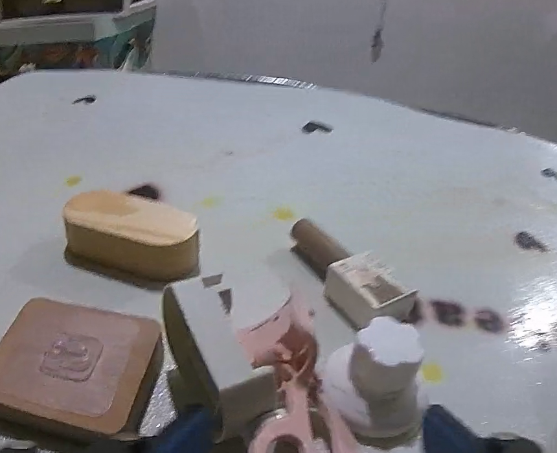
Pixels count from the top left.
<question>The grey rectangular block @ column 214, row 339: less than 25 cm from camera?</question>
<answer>yes</answer>
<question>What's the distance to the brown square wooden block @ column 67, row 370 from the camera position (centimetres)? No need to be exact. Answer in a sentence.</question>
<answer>From the lens, the brown square wooden block @ column 67, row 370 is about 18 cm away.</answer>
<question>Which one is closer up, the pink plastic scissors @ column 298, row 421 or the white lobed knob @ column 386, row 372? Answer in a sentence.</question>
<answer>Looking at the pink plastic scissors @ column 298, row 421 and the white lobed knob @ column 386, row 372, the camera sits closer to the pink plastic scissors.</answer>
